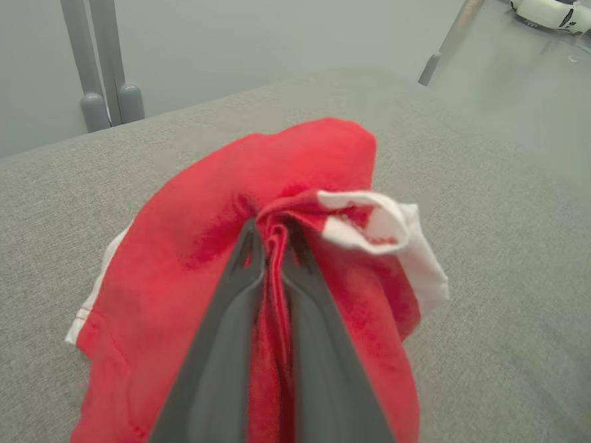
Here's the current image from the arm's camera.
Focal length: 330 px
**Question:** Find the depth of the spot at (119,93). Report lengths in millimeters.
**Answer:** Close to 550 mm.

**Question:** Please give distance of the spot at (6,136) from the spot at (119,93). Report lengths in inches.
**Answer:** Roughly 7.7 in.

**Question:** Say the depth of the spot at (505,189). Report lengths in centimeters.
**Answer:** 38.0 cm, roughly.

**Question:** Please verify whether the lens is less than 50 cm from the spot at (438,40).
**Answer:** no

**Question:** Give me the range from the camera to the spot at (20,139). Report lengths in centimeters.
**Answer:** Approximately 47.3 cm.

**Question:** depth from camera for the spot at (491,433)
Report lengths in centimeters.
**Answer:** 20.6 cm.

